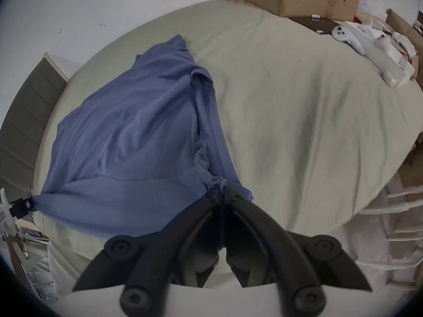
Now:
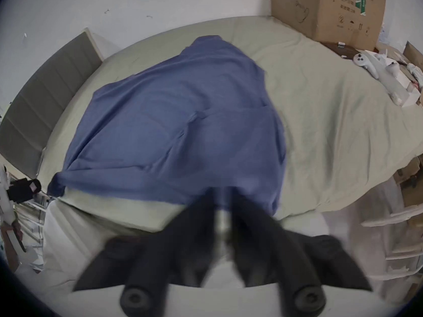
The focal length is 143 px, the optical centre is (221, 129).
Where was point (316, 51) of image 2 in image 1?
[284, 30]
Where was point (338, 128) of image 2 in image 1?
[313, 146]
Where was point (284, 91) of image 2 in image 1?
[235, 98]
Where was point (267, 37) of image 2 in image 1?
[223, 22]
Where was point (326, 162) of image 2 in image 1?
[291, 203]
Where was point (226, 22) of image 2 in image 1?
[181, 13]
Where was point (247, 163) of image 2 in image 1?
hidden
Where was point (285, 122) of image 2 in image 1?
[233, 151]
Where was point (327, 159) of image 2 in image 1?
[294, 198]
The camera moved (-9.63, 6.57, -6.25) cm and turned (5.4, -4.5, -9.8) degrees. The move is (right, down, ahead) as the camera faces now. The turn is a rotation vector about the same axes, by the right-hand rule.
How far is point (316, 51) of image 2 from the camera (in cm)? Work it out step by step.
Match in image 1: (284, 30)
Lens distortion: too large to triangulate
Depth ≈ 42.4 cm
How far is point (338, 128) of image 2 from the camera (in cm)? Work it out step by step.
Match in image 1: (313, 146)
Lens distortion: too large to triangulate
Depth ≈ 22.5 cm
